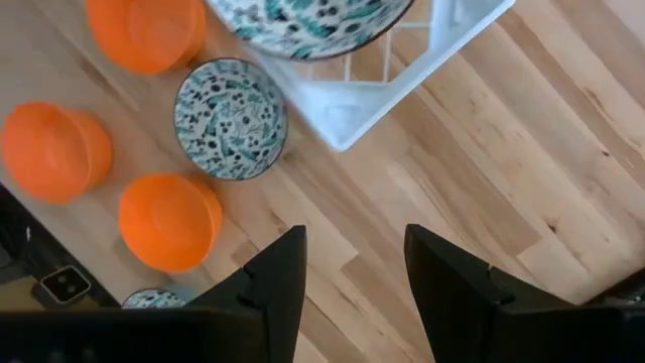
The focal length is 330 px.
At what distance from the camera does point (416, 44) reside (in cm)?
33.4

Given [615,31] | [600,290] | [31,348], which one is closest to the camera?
[31,348]

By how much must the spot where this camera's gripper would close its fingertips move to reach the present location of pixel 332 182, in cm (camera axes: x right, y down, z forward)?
(-0.5, -1.9, 26.8)

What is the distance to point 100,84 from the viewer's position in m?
0.40

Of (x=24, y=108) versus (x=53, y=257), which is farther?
(x=53, y=257)

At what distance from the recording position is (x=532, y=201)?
1.130ft

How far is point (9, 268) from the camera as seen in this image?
0.43 m

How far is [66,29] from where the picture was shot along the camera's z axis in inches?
15.49

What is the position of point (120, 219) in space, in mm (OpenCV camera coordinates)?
(-242, 43, 379)

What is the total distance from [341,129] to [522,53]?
234 mm

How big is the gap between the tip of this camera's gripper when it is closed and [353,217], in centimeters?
27.3

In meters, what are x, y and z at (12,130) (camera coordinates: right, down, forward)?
(-0.377, -0.062, 0.386)

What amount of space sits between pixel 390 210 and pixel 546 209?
0.536ft

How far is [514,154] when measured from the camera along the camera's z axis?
339 millimetres

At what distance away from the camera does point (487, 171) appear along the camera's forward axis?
346 mm

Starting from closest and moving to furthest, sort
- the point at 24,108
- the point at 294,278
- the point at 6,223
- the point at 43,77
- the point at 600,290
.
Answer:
the point at 294,278
the point at 600,290
the point at 24,108
the point at 43,77
the point at 6,223

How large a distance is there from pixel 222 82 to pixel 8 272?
395 millimetres

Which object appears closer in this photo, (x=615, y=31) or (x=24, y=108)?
(x=615, y=31)

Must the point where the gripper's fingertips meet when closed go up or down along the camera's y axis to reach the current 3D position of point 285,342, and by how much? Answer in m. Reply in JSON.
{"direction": "down", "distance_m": 0.018}

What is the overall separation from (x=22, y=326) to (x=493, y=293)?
7.0cm

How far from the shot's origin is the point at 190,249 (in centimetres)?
41.2

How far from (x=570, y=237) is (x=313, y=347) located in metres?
0.33

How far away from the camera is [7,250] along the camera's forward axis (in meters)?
0.44

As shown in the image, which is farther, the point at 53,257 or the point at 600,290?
the point at 53,257

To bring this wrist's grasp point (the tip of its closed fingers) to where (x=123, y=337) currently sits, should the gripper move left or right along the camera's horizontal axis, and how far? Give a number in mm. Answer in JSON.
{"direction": "left", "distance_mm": 33}

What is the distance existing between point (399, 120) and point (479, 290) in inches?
12.01

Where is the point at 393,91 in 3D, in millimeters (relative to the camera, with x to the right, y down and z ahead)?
(40, -56, 200)
